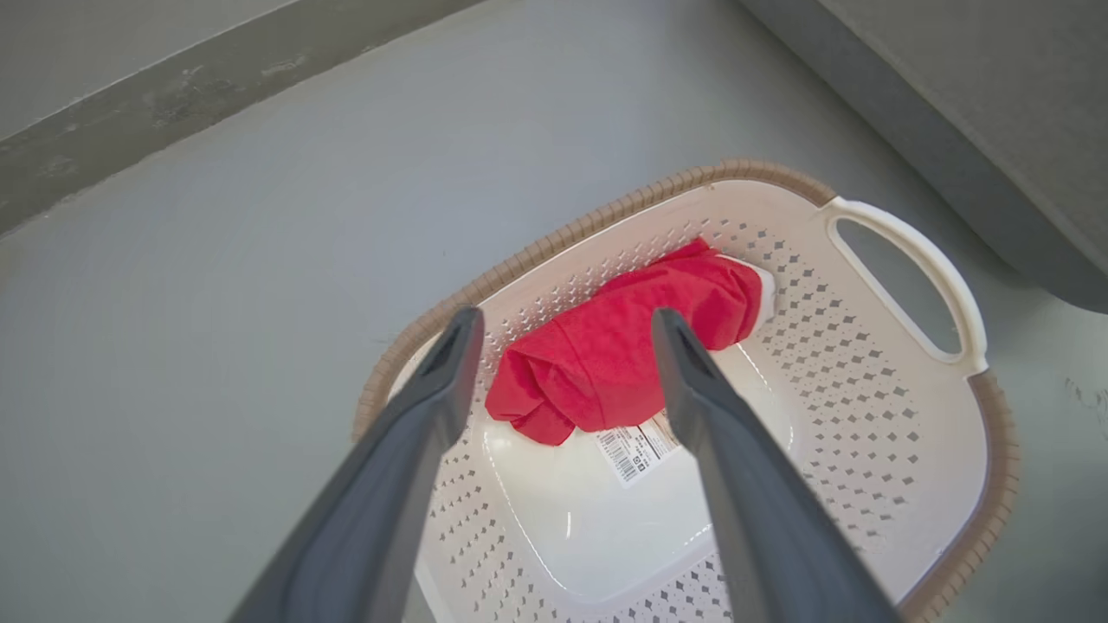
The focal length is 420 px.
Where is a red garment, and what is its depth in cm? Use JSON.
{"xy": [624, 345], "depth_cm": 27.2}
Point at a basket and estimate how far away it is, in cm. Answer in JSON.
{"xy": [866, 389], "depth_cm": 26.5}
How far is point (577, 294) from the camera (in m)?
0.272
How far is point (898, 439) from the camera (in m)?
0.242
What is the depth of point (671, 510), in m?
0.312
